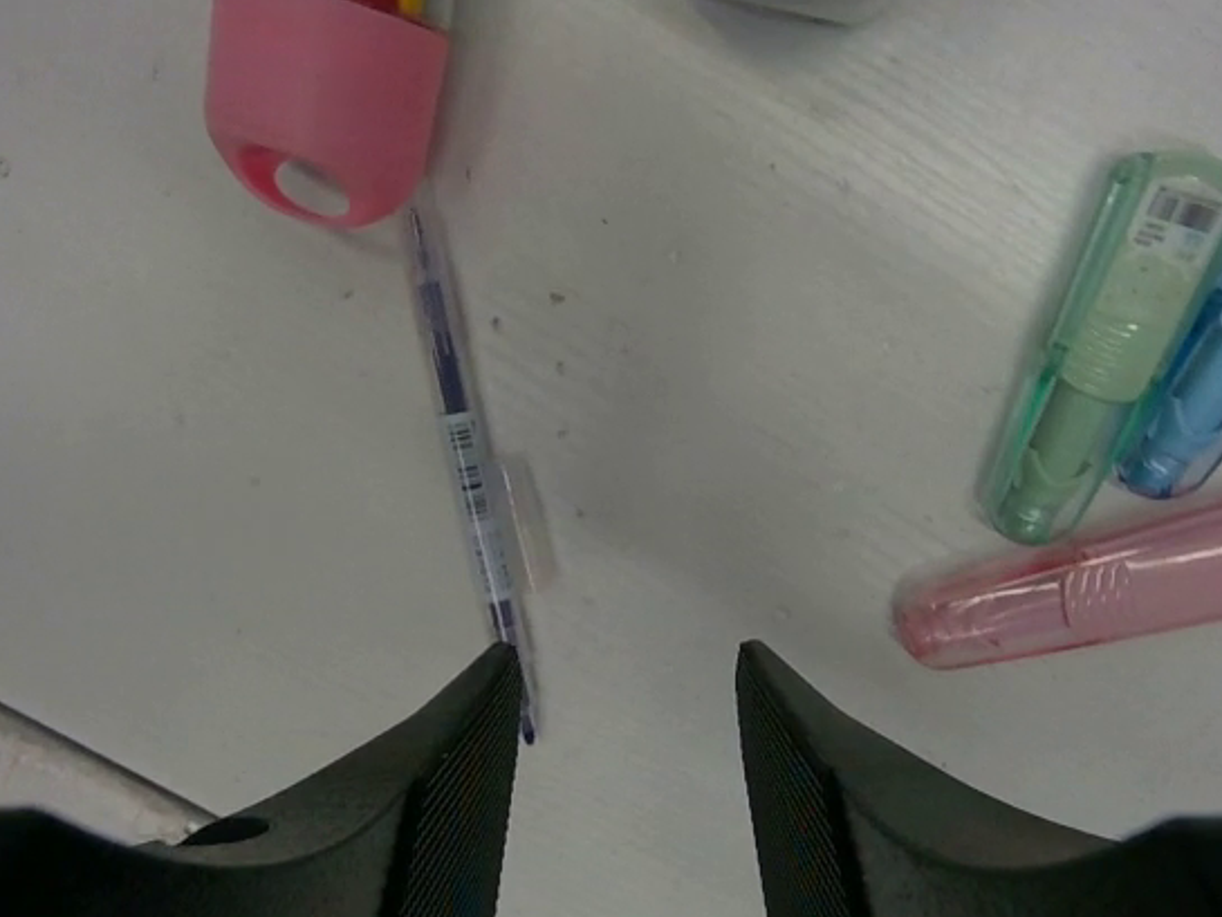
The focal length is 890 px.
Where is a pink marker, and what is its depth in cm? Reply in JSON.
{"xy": [1214, 563], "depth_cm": 19.5}
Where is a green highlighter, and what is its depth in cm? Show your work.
Pixel: (1173, 211)
Opposite edges: (1009, 537), (1201, 152)
Apparent span = √((1201 - 1009)² + (537 - 152)²) = 430 px
True span ≈ 8.6 cm
Distance from the camera = focal length · true span / apparent span = 890 · 8.6 / 430 = 17.8 cm
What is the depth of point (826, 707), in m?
0.11
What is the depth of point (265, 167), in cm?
17.9
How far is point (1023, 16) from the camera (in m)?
0.17
